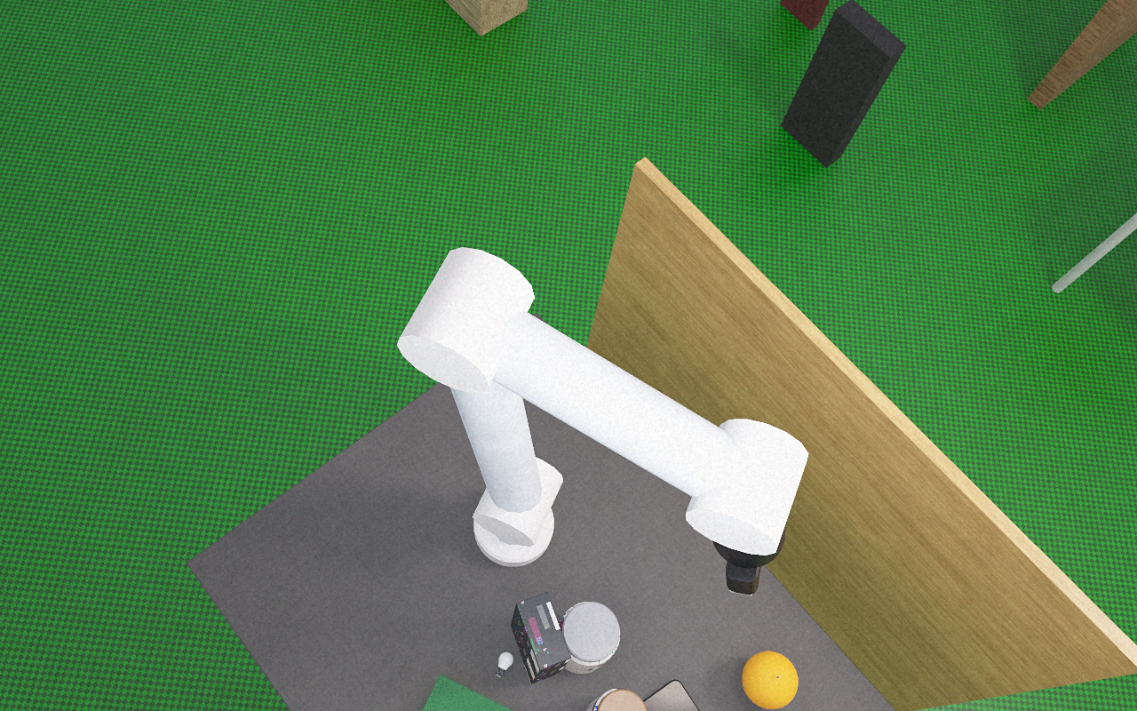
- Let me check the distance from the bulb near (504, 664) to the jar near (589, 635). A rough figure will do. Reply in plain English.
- 15cm or so.
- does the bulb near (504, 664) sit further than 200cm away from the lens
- No.
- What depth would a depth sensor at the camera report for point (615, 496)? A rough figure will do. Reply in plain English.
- 141cm.
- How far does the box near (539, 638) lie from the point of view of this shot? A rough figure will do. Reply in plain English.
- Its depth is about 114cm.
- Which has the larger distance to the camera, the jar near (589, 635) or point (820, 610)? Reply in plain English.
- Point (820, 610) is further.
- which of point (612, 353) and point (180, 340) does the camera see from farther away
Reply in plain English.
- The farther one is point (180, 340).
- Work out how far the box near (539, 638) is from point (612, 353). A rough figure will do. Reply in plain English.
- Roughly 78cm in a straight line.
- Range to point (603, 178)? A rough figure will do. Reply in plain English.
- It's about 265cm away.
